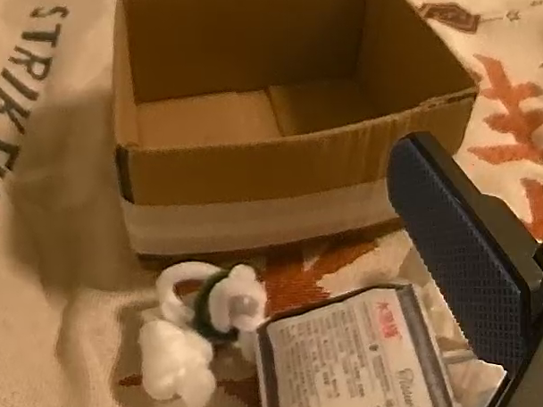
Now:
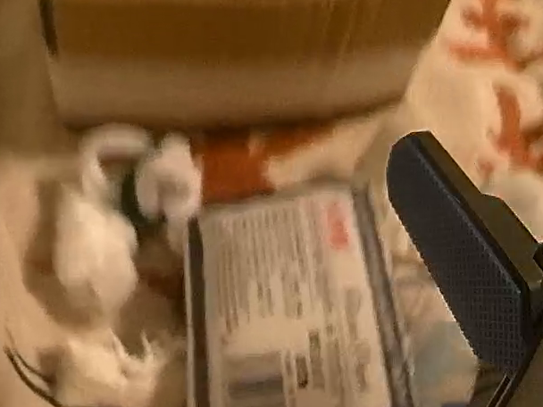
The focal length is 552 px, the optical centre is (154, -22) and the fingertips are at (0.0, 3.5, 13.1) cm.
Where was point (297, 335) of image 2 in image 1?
out of view
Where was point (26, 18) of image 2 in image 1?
[93, 169]
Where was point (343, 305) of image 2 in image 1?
[398, 383]
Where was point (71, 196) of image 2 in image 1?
[152, 322]
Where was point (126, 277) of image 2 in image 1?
[206, 384]
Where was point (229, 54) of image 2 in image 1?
[280, 187]
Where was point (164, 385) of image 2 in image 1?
out of view
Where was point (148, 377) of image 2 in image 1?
out of view
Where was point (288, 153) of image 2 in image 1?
[341, 270]
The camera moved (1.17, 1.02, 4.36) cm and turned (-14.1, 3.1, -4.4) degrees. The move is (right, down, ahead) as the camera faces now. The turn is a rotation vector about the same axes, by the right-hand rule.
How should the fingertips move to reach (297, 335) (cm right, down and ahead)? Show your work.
In image 1: out of view, so can't triangulate
Estimated depth: about 16.9 cm
Right of the camera: about 5.3 cm
Down from the camera: about 13.3 cm
From the fingertips = (right, down, depth) - fingertips = (5.3, 13.3, 16.9) - (0.0, 3.5, 13.1) = (5.3, 9.8, 3.8) cm
Between the fingers? no
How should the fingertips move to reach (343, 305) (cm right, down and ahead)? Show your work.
In image 1: (398, 383)
Lens distortion: too large to triangulate
Estimated depth: about 17.3 cm
Right of the camera: about 7.1 cm
Down from the camera: about 12.4 cm
From the fingertips = (right, down, depth) - fingertips = (7.1, 12.4, 17.3) - (0.0, 3.5, 13.1) = (7.1, 8.9, 4.2) cm
Between the fingers? no
